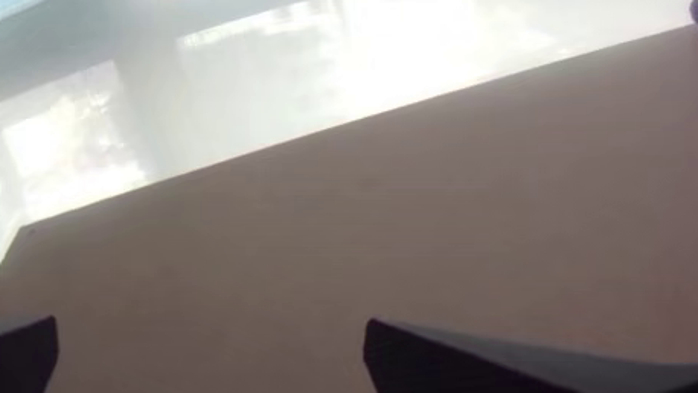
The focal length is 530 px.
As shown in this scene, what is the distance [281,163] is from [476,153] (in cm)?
16.2

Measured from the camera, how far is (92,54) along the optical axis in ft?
1.938

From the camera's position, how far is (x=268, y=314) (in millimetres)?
273

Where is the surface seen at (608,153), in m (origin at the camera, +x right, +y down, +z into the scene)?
(0.200, -0.032, 0.364)

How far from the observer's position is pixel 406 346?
3.73 inches

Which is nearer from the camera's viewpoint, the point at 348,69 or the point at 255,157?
the point at 255,157

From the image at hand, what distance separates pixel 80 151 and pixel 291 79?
30.5cm

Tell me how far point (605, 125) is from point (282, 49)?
0.447 meters

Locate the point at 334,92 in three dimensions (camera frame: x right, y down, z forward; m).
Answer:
(-0.018, -0.149, 0.747)

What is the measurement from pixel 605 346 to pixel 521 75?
37.9cm

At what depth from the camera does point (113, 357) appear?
0.836ft

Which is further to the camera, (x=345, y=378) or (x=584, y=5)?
(x=584, y=5)

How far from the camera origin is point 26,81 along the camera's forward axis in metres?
0.561

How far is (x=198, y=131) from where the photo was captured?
0.679 meters

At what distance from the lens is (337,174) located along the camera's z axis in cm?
40.7

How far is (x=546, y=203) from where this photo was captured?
1.056 ft

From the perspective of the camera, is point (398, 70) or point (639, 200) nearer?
point (639, 200)

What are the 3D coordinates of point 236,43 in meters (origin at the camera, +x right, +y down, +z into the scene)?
(-0.143, -0.205, 0.668)

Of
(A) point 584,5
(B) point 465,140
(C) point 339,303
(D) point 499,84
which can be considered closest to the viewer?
(C) point 339,303

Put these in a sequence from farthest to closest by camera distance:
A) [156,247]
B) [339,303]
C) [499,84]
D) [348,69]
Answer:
[348,69] > [499,84] > [156,247] > [339,303]

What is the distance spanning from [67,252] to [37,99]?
32.2 centimetres

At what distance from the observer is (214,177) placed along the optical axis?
1.441 ft

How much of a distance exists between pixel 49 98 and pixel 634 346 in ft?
2.167
